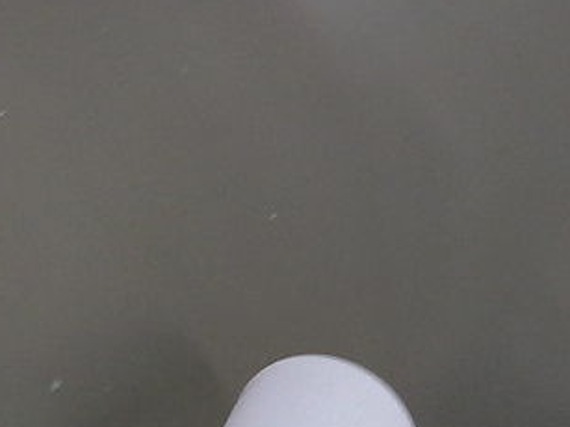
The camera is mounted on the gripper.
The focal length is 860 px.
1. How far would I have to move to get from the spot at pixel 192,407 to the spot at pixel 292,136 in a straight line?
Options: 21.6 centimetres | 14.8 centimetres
14.8 centimetres
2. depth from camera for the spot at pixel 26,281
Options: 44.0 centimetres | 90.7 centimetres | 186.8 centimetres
44.0 centimetres
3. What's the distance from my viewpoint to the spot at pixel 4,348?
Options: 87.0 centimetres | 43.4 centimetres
43.4 centimetres
